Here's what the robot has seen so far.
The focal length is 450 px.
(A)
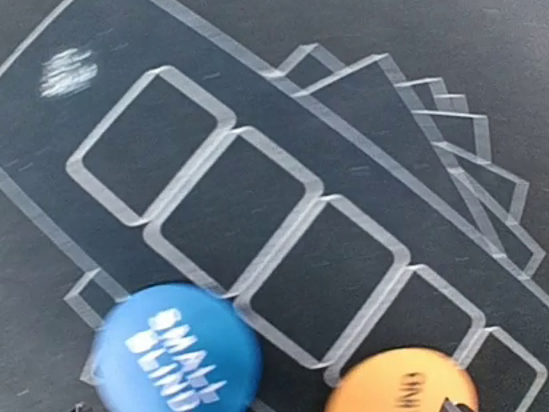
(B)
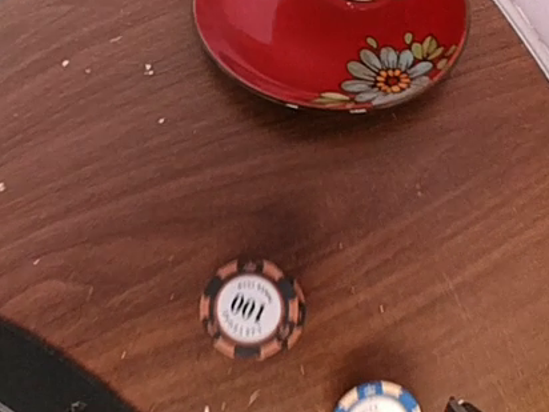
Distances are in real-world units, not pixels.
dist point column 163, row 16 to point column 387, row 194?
171 mm
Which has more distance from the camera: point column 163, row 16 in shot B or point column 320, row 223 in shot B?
point column 163, row 16 in shot B
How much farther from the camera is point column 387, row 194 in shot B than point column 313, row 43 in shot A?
69 mm
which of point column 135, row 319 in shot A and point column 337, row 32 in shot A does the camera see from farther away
point column 337, row 32 in shot A
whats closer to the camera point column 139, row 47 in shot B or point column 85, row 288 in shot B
point column 85, row 288 in shot B
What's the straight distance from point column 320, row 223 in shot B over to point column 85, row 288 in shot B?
123 mm
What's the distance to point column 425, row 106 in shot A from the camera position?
149 mm
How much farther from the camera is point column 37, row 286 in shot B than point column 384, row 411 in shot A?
88 mm
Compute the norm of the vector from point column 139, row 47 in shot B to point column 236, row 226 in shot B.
126 mm
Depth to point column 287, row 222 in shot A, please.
139 mm
